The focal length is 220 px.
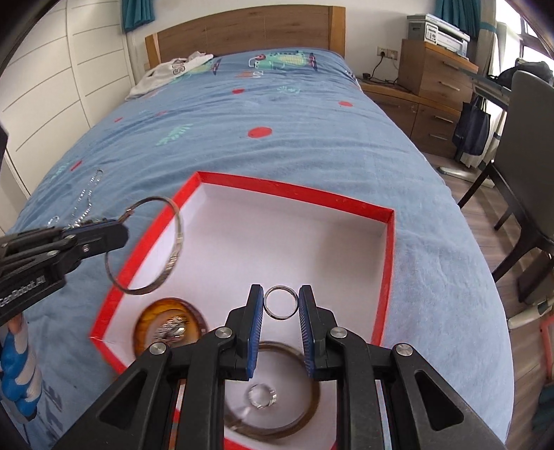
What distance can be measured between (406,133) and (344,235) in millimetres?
1485

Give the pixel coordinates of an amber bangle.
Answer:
(168, 329)

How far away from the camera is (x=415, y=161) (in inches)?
12.24

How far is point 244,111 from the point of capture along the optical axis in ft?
1.52

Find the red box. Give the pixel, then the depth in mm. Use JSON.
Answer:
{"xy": [296, 193], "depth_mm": 196}

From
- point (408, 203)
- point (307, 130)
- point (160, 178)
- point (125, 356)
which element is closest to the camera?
point (125, 356)

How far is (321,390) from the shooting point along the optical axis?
0.11m

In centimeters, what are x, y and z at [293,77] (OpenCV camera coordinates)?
(6.7, -61.6, 75.4)

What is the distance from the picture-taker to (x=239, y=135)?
0.37 m

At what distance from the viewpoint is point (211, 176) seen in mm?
221

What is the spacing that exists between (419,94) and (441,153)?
0.51 meters

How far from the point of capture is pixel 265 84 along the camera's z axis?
67.2cm

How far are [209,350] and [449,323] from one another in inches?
7.60

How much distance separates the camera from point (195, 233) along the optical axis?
21.8 centimetres

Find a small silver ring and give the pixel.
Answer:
(281, 302)

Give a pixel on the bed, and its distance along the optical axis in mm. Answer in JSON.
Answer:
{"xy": [311, 143], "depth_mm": 328}

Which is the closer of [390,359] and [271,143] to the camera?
[390,359]

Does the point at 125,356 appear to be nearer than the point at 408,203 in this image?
Yes

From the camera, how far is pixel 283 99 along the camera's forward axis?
1.728ft

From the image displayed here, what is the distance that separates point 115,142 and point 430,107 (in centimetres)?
168.9

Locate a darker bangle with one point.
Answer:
(276, 432)

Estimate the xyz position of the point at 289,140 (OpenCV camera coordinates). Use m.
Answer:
(0.020, -0.137, 0.334)
